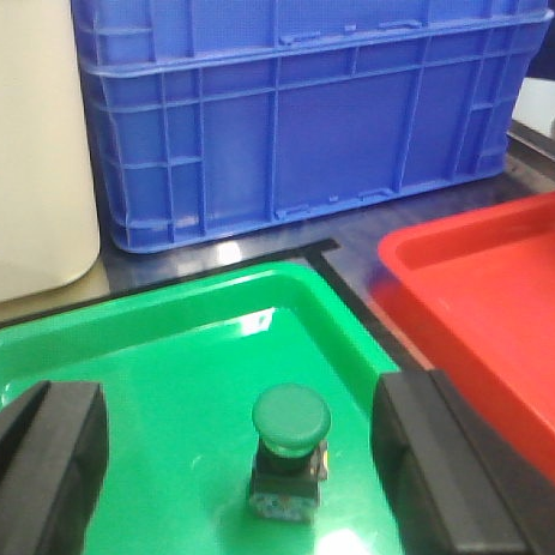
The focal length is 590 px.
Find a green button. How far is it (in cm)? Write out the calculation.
Position in the image: (291, 414)
Edge pixels: (271, 388), (312, 449)
Apparent span = √((312 - 271)² + (449 - 388)²) = 73 px
Physical span ≈ 3.5 cm
Distance from the camera = focal length × physical span / apparent span = 590 × 3.5 / 73 = 28.3 cm
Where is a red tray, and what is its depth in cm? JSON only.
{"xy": [514, 293], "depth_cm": 46.4}
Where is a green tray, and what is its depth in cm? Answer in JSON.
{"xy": [182, 356], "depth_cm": 41.1}
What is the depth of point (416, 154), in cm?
55.9
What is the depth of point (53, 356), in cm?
40.0
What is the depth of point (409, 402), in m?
0.101
